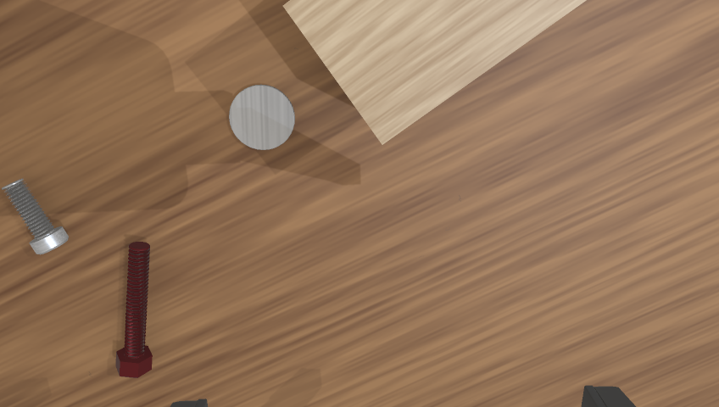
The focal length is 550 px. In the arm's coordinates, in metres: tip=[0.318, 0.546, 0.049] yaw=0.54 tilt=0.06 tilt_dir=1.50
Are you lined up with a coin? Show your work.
Coin: pixel (262, 117)
Where the gripper would land: (364, 233)
Gap right in the picture ≈ -0.036 m
Gap up in the picture ≈ 0.049 m
Picture right, in the arm's axes = (cos(yaw), sin(yaw)) = (cos(0.54), sin(0.54)) = (0.858, 0.514)
Picture up, in the arm's axes = (-sin(yaw), cos(yaw)) = (-0.514, 0.858)
Move = gap right · picture right + gap up · picture up = -0.036 · (0.858, 0.514) + 0.049 · (-0.514, 0.858) = (-0.056, 0.024) m
New position = tip + move = (0.318, 0.546) + (-0.056, 0.024) = (0.262, 0.570) m
Length of the move = √((-0.056)² + 0.024²) = 0.061 m
Lined up (within 0.02 m)? 0.061 ≥ 0.02, so no
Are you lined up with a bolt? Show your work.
Bolt: pixel (136, 315)
Where the gripper would land: (364, 233)
Gap right in the picture ≈ -0.090 m
Gap up in the picture ≈ -0.026 m
Picture right, in the arm's axes = (cos(yaw), sin(yaw)) = (cos(0.54), sin(0.54)) = (0.858, 0.514)
Picture up, in the arm's axes = (-sin(yaw), cos(yaw)) = (-0.514, 0.858)
Move = gap right · picture right + gap up · picture up = -0.090 · (0.858, 0.514) + (-0.026) · (-0.514, 0.858) = (-0.064, -0.069) m
New position = tip + move = (0.318, 0.546) + (-0.064, -0.069) = (0.254, 0.477) m
Length of the move = √((-0.064)² + (-0.069)²) = 0.094 m
Lined up (within 0.02 m)? 0.094 ≥ 0.02, so no
